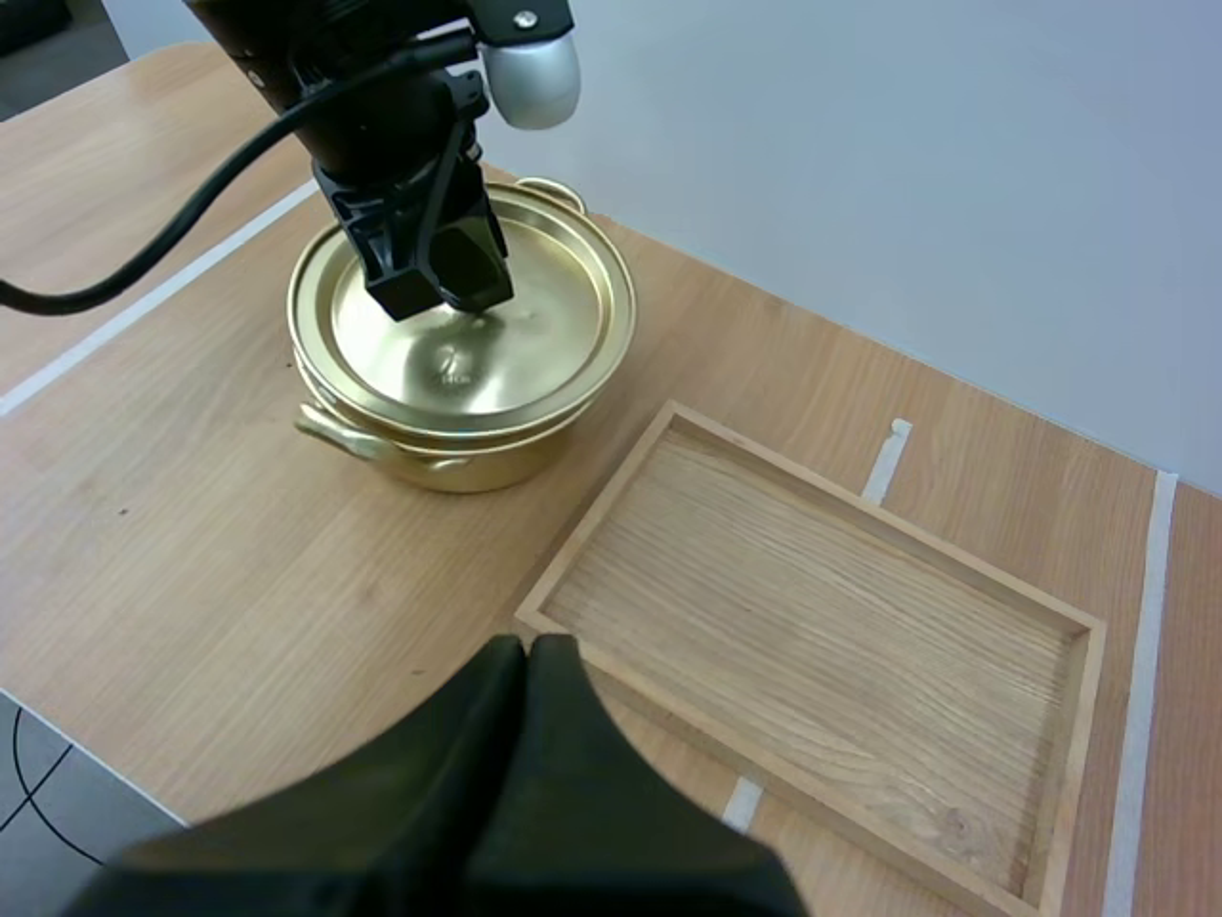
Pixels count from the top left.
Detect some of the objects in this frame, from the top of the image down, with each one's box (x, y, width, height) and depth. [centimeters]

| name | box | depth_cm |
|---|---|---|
| gold pot | [296, 403, 284, 90] | 37.0 |
| wooden tray | [517, 405, 587, 512] | 36.1 |

